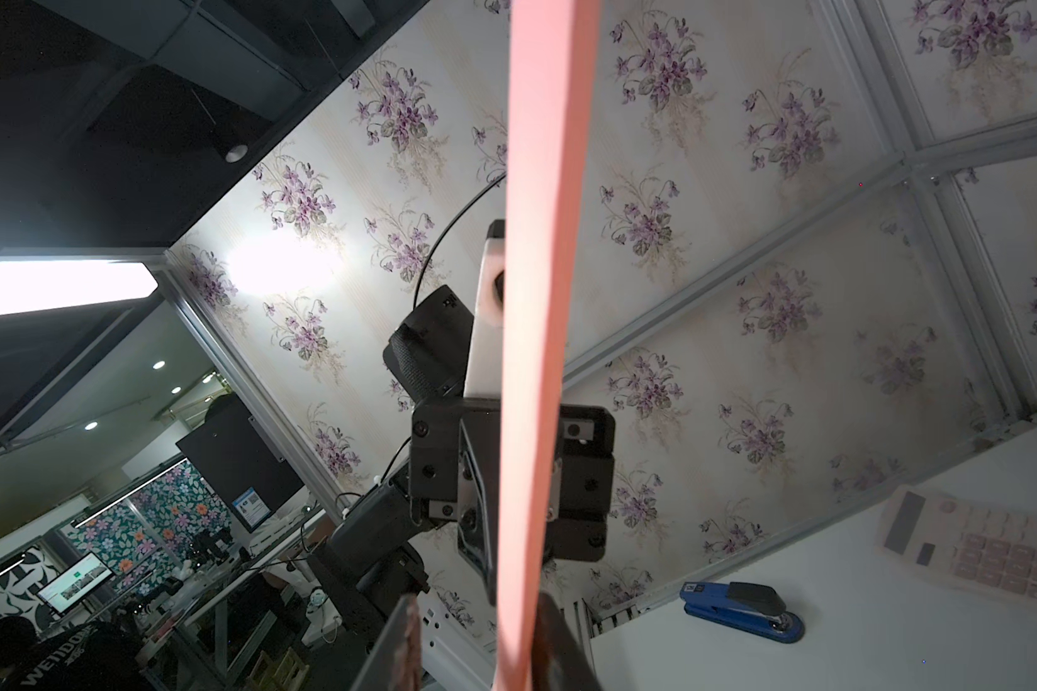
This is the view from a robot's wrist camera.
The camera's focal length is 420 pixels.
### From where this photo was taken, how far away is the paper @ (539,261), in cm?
5.8 cm

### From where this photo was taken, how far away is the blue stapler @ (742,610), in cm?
58.4 cm

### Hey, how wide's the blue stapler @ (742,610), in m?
0.069 m

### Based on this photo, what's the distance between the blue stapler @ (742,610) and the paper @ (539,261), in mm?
717 mm

